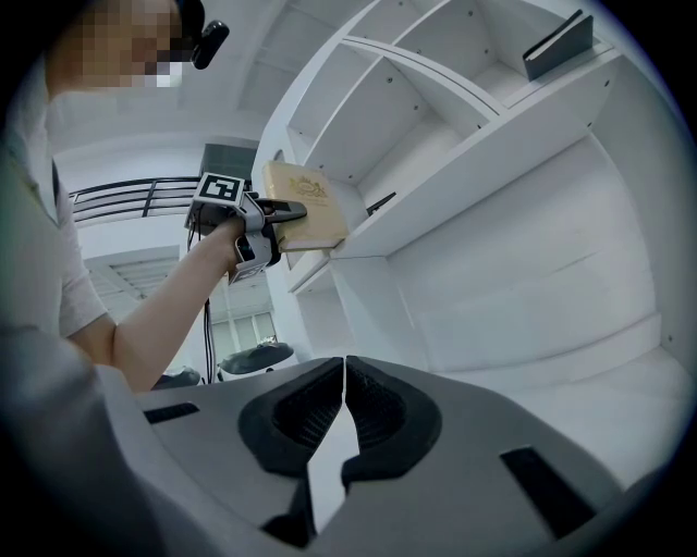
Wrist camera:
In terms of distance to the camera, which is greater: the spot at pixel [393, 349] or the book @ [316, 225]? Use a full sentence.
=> Of the spot at pixel [393, 349] and the book @ [316, 225], the one farther from the camera is the spot at pixel [393, 349].
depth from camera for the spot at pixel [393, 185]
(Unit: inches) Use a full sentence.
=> The distance between the lens and the spot at pixel [393, 185] is 19.2in.
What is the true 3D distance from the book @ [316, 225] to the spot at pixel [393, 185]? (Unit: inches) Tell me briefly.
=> The book @ [316, 225] and the spot at pixel [393, 185] are 13.2in apart.
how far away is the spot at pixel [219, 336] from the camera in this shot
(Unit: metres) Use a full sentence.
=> From the lens, the spot at pixel [219, 336] is about 3.966m away.
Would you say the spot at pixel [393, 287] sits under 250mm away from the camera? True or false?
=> false
